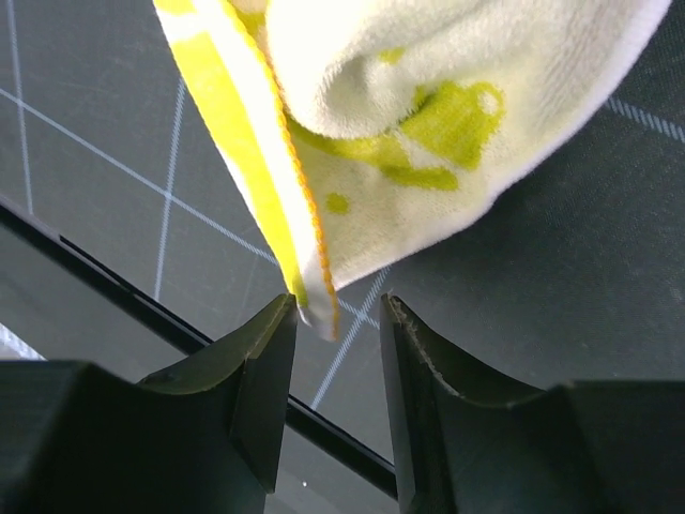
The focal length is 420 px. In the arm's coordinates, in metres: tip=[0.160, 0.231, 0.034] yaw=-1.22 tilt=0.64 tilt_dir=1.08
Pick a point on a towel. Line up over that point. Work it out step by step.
Towel: at (371, 123)
Spot straight below the gripper: (336, 307)
Error right in the picture ≈ 0.014 m
Error up in the picture ≈ 0.064 m
Picture right, in the arm's axes = (cos(yaw), sin(yaw)) = (cos(-1.22), sin(-1.22)) = (0.344, -0.939)
Picture up, in the arm's axes = (-sin(yaw), cos(yaw)) = (0.939, 0.344)
Move = error right × picture right + error up × picture up = 0.014 × (0.344, -0.939) + 0.064 × (0.939, 0.344) = (0.065, 0.009) m
Goal = tip + move = (0.160, 0.231) + (0.065, 0.009) = (0.225, 0.240) m
Distance to move = √(0.065² + 0.009²) = 0.066 m
Already lined up (within 0.02 m)? 0.066 ≥ 0.02, so no
